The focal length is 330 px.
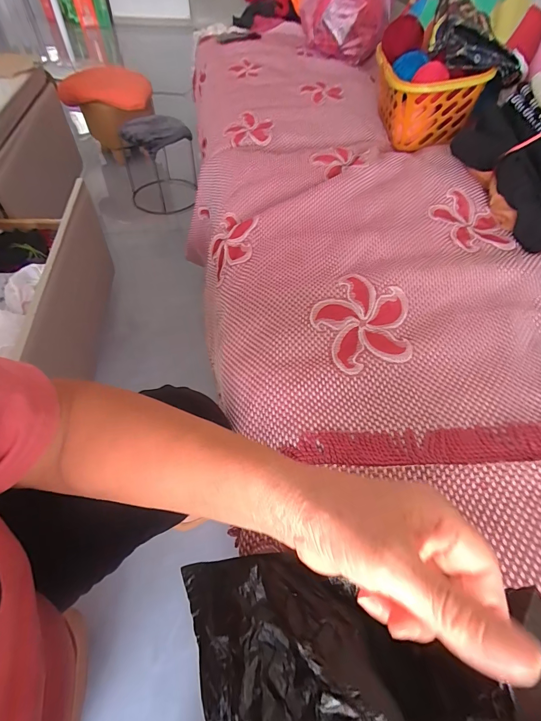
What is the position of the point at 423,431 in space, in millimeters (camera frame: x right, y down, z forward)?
(157, 73, 341)

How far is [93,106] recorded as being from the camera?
5.166 ft

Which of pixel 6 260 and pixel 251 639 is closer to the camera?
pixel 251 639

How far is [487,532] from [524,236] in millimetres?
461

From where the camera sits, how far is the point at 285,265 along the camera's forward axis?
1.665 ft

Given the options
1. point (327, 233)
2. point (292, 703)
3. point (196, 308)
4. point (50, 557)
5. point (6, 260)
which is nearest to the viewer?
point (292, 703)

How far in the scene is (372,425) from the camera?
0.353 m

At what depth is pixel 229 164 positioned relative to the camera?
0.792 m

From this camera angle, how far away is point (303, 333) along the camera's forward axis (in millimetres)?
430

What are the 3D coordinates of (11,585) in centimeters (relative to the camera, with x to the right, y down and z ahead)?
(-17.6, 15.2, 22.5)

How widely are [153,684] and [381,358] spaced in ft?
2.134

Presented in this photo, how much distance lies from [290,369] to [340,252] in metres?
0.220

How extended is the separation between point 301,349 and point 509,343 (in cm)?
25.1

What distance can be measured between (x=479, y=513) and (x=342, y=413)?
14.8 centimetres

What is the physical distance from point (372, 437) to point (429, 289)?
0.235 meters

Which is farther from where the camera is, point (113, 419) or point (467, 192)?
point (467, 192)

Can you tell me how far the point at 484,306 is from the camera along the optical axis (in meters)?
0.436

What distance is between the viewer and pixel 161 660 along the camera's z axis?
0.572 meters

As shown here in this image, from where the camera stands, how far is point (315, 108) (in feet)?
2.976

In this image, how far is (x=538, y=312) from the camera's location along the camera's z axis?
43.2 cm

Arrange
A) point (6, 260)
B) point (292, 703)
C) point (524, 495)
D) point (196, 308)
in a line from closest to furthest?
point (292, 703), point (524, 495), point (6, 260), point (196, 308)

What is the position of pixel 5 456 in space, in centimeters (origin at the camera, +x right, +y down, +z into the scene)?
(-17.3, 6.2, 21.6)

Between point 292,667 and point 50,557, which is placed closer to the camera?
point 292,667
